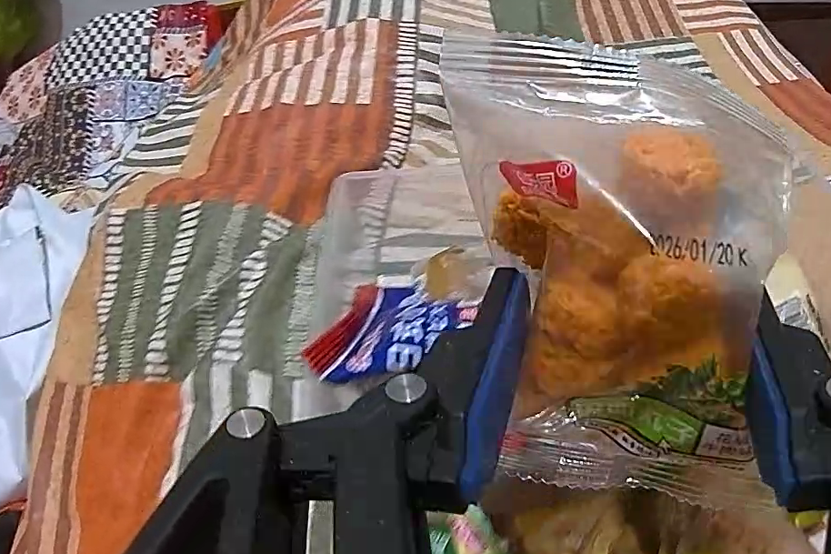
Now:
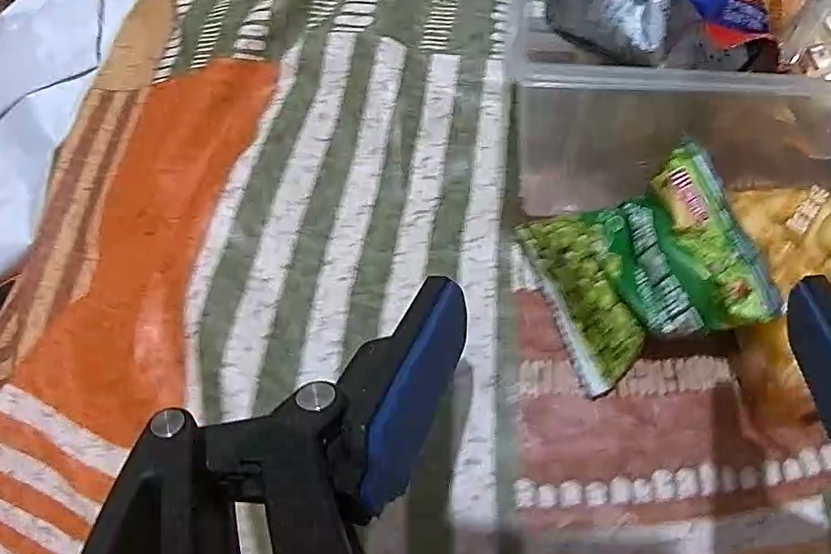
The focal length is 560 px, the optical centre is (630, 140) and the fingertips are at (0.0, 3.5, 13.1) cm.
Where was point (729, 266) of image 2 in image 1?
out of view
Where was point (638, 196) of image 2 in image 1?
[437, 532]
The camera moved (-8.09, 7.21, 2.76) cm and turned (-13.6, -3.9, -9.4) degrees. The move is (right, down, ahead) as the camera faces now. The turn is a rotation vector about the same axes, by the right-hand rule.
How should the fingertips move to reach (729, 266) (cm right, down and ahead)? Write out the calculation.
Same point in image 1: out of view, so can't triangulate
Depth by eye ≈ 14.9 cm
Right of the camera = (x - centre x) * depth / focal length = (729 - 630) * 14.9 / 560 = 2.6 cm
Down from the camera = (y - centre y) * depth / focal length = (266 - 140) * 14.9 / 560 = 3.4 cm
Offset = (right, down, depth) - fingertips = (2.6, 3.4, 14.9) - (0.0, 3.5, 13.1) = (2.6, -0.1, 1.8) cm
Between the fingers? no
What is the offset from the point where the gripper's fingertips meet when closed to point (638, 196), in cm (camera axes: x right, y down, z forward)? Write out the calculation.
Same point in image 1: (437, 532)
Lens distortion: too large to triangulate
Depth by eye ≈ 18.8 cm
Right of the camera = (x - centre x) * depth / focal length = (638 - 630) * 18.8 / 560 = 0.3 cm
Down from the camera = (y - centre y) * depth / focal length = (196 - 140) * 18.8 / 560 = 1.9 cm
Offset = (right, down, depth) - fingertips = (0.3, 1.9, 18.8) - (0.0, 3.5, 13.1) = (0.3, -1.6, 5.7) cm
Between the fingers? no
